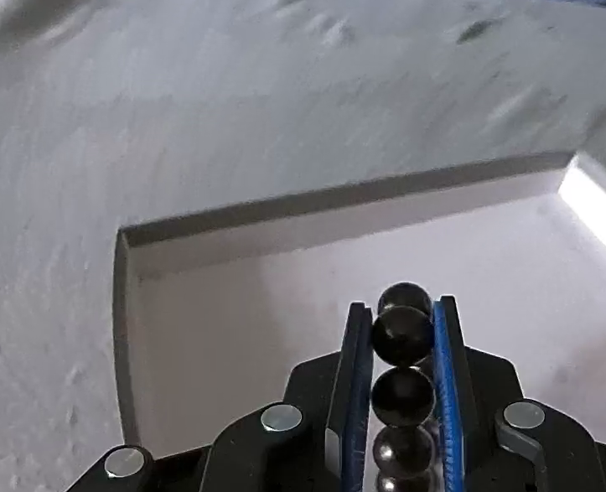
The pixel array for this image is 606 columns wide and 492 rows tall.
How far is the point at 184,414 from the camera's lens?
0.719 feet

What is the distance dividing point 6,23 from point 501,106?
0.536 metres

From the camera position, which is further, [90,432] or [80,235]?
[80,235]

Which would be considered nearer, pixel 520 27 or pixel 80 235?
pixel 80 235

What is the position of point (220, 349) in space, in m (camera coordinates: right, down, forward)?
(-0.041, 0.050, 0.245)

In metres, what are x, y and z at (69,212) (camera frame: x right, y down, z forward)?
(-0.151, -0.018, 0.309)

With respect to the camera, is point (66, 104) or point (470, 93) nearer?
point (66, 104)

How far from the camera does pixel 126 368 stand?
0.679 feet

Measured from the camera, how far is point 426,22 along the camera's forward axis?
560mm

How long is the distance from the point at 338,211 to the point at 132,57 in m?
0.309

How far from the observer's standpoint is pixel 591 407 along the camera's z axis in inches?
8.44

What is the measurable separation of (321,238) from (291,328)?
59 mm

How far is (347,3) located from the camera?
59.9 cm

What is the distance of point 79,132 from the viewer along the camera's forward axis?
37.3 centimetres

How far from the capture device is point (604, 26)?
640 mm

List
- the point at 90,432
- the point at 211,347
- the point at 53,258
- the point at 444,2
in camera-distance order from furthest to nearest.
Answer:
the point at 444,2 > the point at 53,258 > the point at 211,347 > the point at 90,432

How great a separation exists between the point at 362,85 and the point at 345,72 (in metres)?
0.026

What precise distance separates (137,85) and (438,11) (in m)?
0.404

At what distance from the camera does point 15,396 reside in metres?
0.218

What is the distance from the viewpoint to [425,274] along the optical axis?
0.915ft

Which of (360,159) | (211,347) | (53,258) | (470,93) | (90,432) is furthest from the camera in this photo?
(470,93)

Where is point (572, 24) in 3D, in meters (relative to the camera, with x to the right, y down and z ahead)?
(0.381, -0.319, 0.622)

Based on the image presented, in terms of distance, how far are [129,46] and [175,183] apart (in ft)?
0.775
